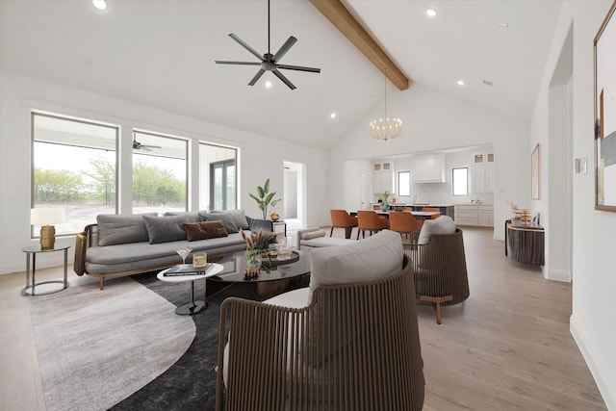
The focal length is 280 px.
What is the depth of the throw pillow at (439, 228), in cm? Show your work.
Opposite edges: (418, 237), (455, 223)
Real size ≈ 35.9 cm
Size in the image = √((455 − 418)² + (237 − 223)²) = 40 px
Depth = focal length × real size / size in the image = 280 × 35.9 / 40 = 251.3 cm
